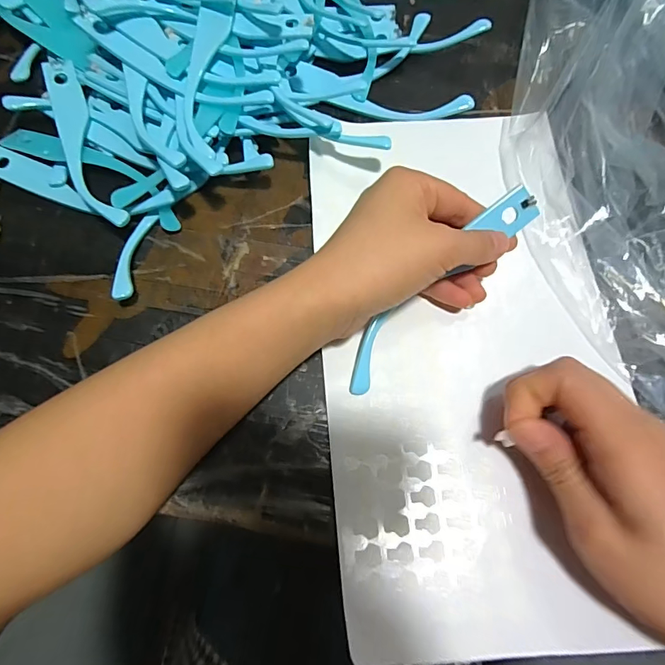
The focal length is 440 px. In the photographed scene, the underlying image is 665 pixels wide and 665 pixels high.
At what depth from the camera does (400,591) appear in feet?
0.709

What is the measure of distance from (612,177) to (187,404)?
263 millimetres

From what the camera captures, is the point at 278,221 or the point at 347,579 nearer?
the point at 347,579

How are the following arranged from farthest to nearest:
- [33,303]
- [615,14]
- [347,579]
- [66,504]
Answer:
[615,14] → [33,303] → [347,579] → [66,504]

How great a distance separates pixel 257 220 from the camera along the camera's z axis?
273mm

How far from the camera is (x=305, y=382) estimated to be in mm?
246

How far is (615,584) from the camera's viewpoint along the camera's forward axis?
186mm

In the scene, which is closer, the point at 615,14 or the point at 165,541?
the point at 615,14

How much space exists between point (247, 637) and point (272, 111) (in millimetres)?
367

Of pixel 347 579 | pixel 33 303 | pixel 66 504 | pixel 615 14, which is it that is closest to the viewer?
pixel 66 504

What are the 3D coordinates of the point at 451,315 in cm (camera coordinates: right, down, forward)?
(6.9, -1.1, 26.3)

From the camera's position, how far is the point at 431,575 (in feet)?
0.720

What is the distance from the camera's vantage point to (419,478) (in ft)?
0.766

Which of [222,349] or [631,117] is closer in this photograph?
[222,349]

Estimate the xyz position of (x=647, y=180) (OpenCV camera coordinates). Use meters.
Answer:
(0.176, -0.086, 0.256)

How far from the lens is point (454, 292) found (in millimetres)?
250

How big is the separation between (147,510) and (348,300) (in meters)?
0.131

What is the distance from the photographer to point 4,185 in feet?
0.879

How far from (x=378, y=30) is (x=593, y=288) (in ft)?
0.759

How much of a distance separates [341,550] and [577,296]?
0.641 feet

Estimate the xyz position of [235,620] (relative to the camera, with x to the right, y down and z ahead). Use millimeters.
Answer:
(-73, 212, 332)

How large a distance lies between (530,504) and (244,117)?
27.2 centimetres

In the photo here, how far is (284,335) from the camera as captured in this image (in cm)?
19.2
